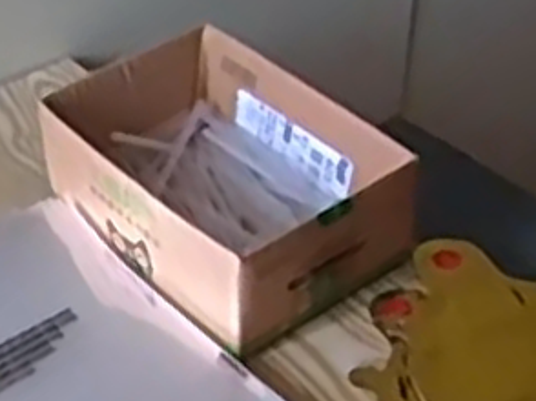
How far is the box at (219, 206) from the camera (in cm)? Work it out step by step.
Edge pixels: (103, 66), (358, 289)
Physical size ≈ 19.1 cm
Size in pixels = √((358 - 103)² + (289 - 66)²) = 339 px
Focal length ≈ 1160 px
Depth = focal length × physical size / size in pixels = 1160 × 19.1 / 339 = 65.4 cm
